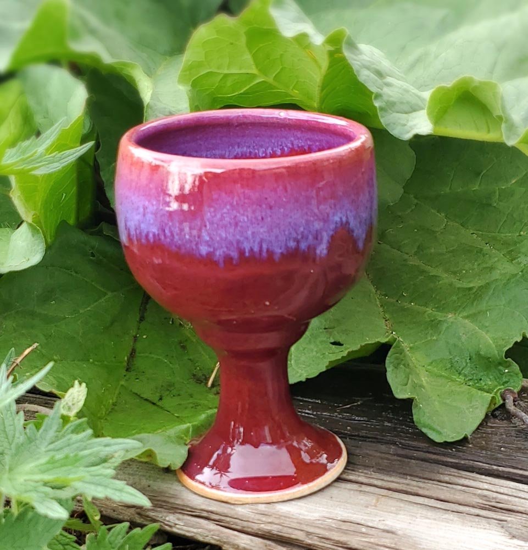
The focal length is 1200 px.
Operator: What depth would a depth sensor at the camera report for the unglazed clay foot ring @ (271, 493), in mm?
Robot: 441
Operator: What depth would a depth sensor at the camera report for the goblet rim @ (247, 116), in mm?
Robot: 455
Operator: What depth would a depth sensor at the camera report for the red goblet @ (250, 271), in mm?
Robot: 399
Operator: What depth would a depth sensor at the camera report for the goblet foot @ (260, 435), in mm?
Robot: 451
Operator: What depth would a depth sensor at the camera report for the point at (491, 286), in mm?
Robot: 515
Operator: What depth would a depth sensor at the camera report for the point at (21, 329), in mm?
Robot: 504
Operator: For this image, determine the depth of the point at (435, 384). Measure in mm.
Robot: 487
